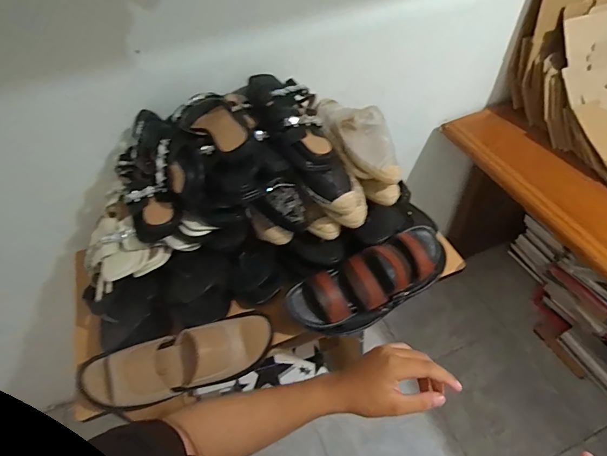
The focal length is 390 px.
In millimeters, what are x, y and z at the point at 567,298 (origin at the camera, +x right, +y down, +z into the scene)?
(940, 252, 1397)

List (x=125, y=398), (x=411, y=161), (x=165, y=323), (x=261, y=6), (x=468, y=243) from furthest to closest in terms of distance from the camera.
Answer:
(x=468, y=243), (x=411, y=161), (x=261, y=6), (x=165, y=323), (x=125, y=398)

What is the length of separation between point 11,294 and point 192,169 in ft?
2.202

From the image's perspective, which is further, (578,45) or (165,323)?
(578,45)

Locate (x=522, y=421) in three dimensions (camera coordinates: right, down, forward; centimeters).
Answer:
(69.2, 60.8, 123.6)

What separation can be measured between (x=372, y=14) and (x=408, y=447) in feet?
4.049

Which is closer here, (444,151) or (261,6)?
(261,6)

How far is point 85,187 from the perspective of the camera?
88.5 centimetres

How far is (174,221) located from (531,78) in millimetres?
968

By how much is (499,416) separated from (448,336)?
0.299m

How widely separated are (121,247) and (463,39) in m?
0.973

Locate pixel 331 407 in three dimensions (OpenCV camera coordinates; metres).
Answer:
(0.031, 0.196, 0.428)

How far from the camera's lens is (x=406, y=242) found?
748mm

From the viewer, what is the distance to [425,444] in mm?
1226

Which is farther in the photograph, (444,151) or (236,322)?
(444,151)

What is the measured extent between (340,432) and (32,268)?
0.986 meters

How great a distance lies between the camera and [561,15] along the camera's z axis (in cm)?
93.3

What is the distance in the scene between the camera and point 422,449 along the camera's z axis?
1.219 meters

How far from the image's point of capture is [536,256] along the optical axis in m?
1.577

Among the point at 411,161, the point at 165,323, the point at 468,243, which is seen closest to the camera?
the point at 165,323

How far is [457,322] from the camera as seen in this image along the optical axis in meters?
1.511

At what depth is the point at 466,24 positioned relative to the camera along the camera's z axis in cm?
100.8

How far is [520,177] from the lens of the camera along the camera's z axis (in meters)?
0.961
